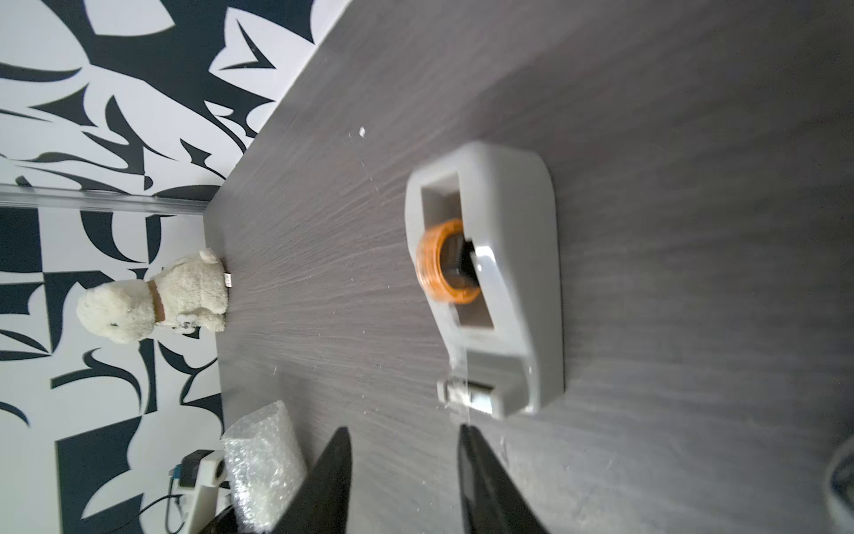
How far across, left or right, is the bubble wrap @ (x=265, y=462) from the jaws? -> 16.8 cm to the left
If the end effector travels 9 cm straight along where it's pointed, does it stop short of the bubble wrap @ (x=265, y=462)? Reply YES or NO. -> YES
